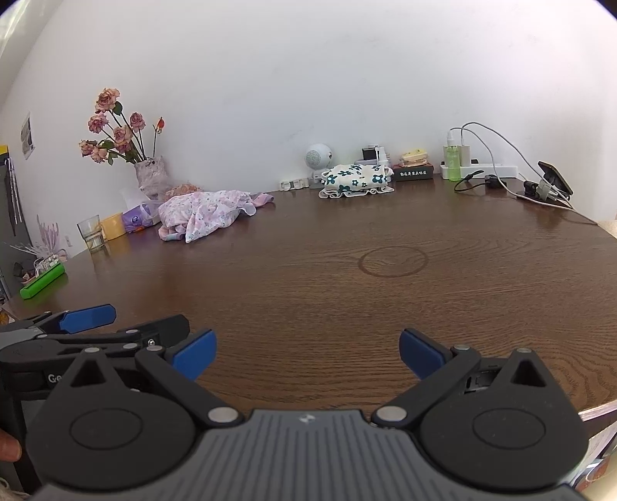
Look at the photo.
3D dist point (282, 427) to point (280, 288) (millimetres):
250
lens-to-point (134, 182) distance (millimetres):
1132
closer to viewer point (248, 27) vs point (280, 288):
point (280, 288)
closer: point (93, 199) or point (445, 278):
point (445, 278)
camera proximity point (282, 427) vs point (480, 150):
point (282, 427)
